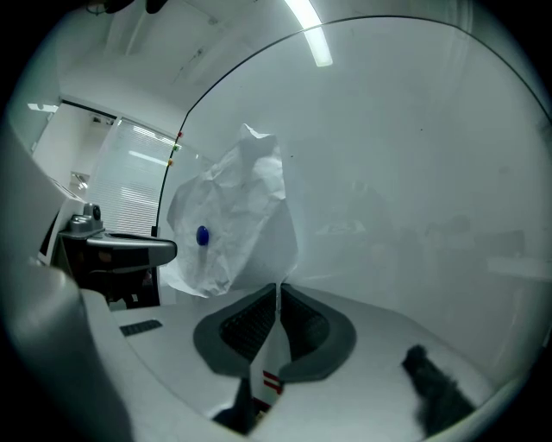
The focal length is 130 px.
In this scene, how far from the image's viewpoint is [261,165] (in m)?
0.13

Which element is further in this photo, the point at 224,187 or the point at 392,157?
the point at 224,187

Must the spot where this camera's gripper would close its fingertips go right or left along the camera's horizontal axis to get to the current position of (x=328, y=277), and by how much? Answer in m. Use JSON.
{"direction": "right", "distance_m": 0.045}

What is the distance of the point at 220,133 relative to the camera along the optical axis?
21.0 centimetres

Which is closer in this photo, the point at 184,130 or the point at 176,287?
the point at 176,287

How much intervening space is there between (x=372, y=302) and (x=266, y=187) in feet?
0.43

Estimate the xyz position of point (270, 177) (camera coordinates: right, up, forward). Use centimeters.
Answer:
(-0.7, 4.2, 12.5)

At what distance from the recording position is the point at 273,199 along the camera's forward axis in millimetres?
120

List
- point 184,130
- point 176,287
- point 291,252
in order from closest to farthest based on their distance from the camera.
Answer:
point 291,252 → point 176,287 → point 184,130

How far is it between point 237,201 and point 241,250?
55mm

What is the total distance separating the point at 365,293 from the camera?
0.247 feet

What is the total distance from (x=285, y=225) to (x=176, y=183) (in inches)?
14.16

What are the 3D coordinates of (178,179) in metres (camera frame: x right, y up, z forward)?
(-0.276, 0.113, 0.300)

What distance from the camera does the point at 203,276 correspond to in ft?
0.55

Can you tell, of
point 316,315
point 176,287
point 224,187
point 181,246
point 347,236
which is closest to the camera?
point 316,315

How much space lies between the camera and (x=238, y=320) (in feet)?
0.19

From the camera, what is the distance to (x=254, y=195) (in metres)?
0.13

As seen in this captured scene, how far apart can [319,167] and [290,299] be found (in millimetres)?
109

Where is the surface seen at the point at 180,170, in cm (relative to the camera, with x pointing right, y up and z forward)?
(-27.0, 13.7, 30.0)

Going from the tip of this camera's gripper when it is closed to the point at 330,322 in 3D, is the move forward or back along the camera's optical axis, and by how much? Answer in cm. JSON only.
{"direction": "back", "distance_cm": 5.4}

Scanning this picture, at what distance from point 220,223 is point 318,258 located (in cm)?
12.4

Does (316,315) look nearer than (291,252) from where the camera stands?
Yes

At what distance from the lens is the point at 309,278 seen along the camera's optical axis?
9.8 centimetres

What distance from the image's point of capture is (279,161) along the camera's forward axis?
127 mm

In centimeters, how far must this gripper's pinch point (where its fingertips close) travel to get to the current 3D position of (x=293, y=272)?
2.3

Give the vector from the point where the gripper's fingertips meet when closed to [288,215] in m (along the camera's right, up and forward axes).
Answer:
(0.017, 0.057, 0.012)

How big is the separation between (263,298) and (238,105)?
310 mm
